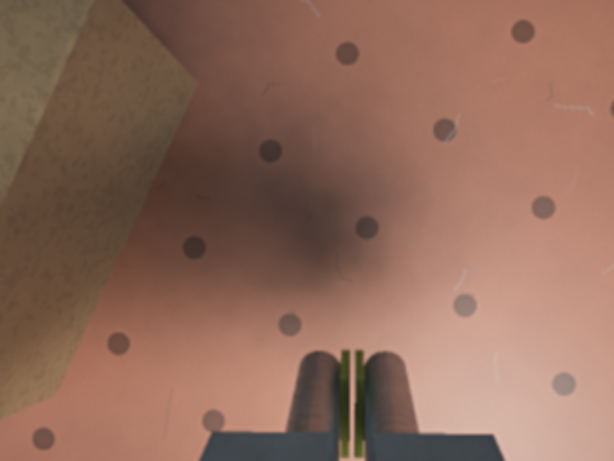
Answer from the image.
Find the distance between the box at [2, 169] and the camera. about 4.7 inches
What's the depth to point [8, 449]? about 7.4 inches
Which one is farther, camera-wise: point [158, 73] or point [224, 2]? point [224, 2]
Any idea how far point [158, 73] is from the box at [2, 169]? about 2.2 inches
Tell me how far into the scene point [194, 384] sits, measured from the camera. about 7.2 inches
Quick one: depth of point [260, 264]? about 7.2 inches
